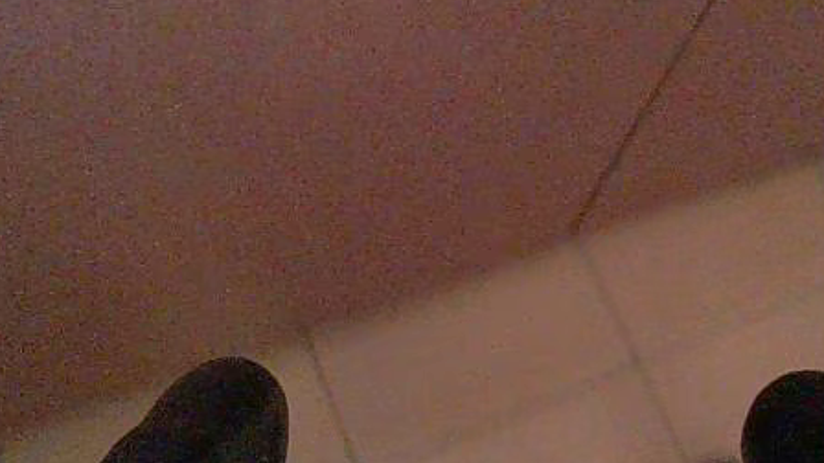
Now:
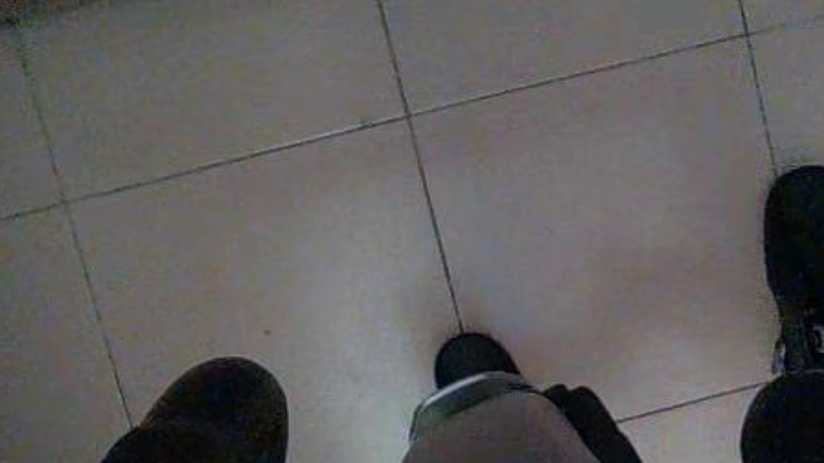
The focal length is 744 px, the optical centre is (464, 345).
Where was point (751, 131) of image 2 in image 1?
[660, 437]
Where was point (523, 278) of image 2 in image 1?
out of view
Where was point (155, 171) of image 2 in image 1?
out of view
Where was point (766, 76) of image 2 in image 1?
[661, 390]
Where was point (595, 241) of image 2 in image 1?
out of view
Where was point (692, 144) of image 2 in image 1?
[613, 456]
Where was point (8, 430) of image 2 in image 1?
out of view
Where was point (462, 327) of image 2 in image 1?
out of view
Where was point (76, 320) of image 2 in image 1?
out of view
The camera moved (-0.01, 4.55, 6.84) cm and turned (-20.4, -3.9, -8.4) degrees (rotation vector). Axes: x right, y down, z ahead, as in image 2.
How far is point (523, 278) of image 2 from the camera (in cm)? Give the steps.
Same point in image 1: out of view, so can't triangulate
Depth by eye ≈ 61.8 cm
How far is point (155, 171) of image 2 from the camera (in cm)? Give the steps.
Same point in image 1: out of view, so can't triangulate
Depth by eye ≈ 60.0 cm
